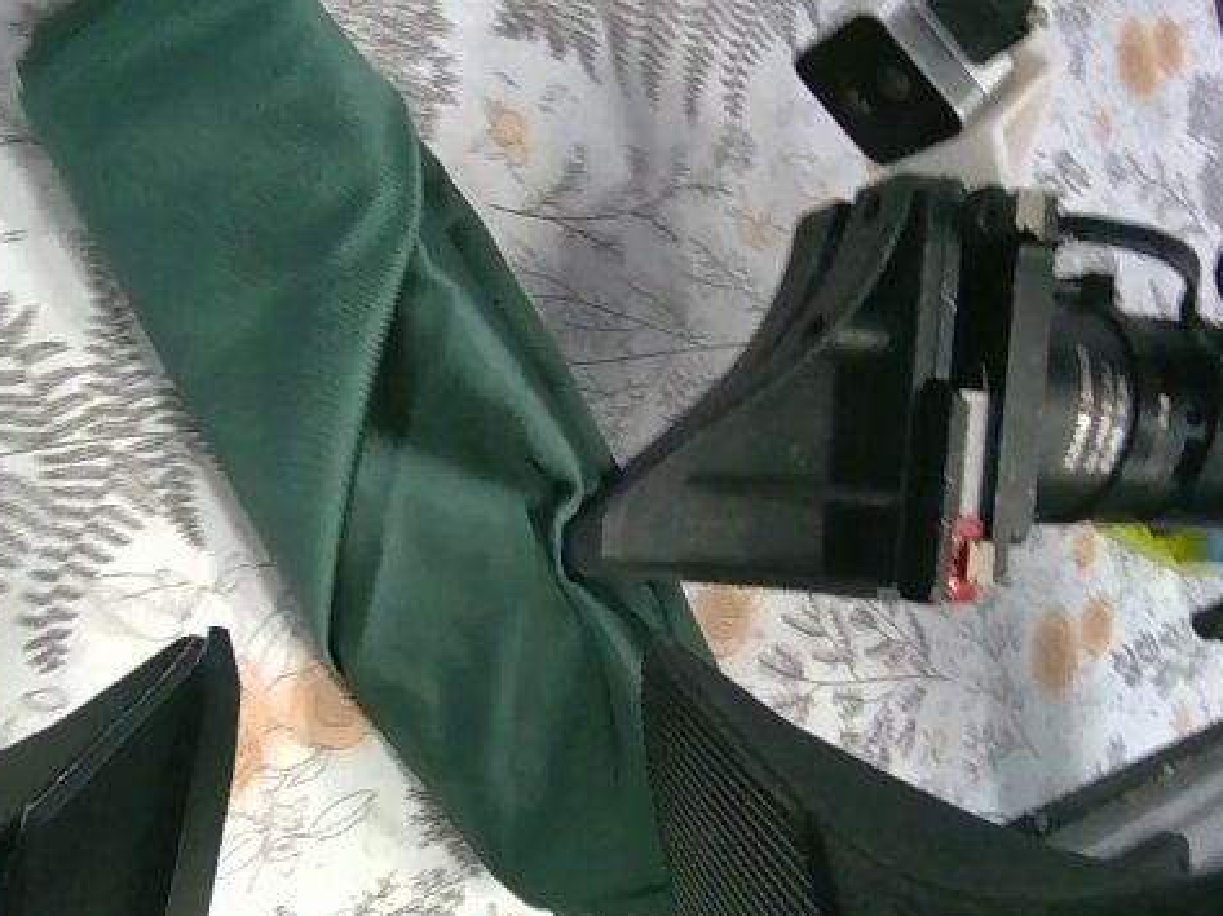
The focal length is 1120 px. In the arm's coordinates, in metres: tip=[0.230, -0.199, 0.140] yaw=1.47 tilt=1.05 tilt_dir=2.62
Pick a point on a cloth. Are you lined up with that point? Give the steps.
Cloth: at (363, 360)
Going straight down, the gripper lands at: (109, 609)
Error right in the picture ~ 0.043 m
Error up in the picture ~ 0.056 m
Picture right, in the arm's axes = (cos(yaw), sin(yaw)) = (cos(1.47), sin(1.47)) = (0.101, 0.995)
Picture up, in the arm's axes = (-sin(yaw), cos(yaw)) = (-0.995, 0.101)
Move = error right * picture right + error up * picture up = 0.043 * (0.101, 0.995) + 0.056 * (-0.995, 0.101) = (-0.051, 0.048) m
Target = tip + move = (0.230, -0.199) + (-0.051, 0.048) = (0.179, -0.151) m
Distance to move = sqrt((-0.051)**2 + 0.048**2) = 0.070 m
Lined up (within 0.02 m)? 0.070 >= 0.02, so no
